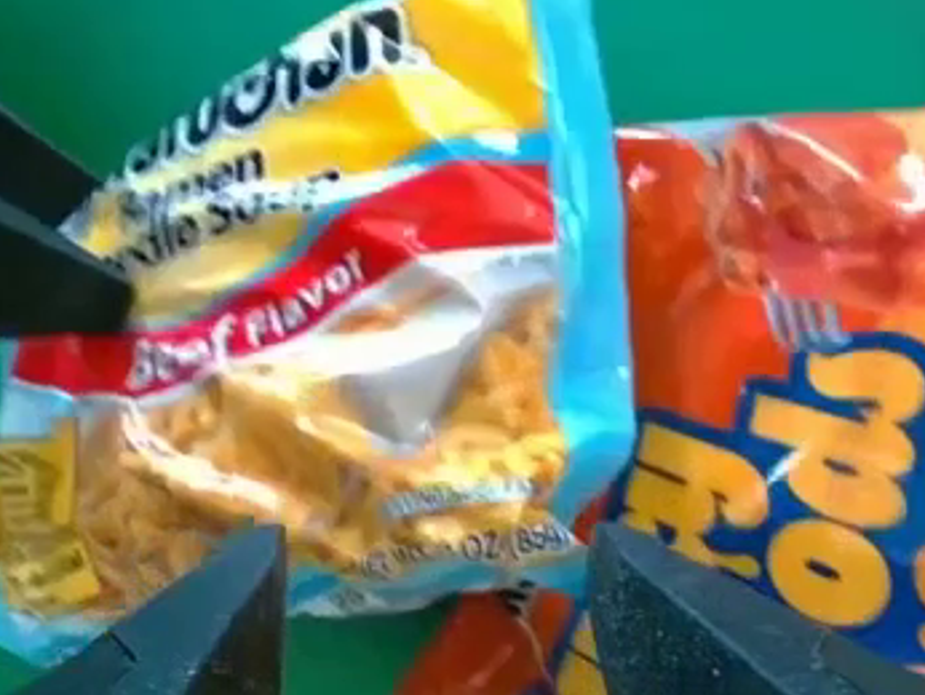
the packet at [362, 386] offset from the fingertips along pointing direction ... 3.2 cm
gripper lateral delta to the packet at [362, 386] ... left: 1.2 cm
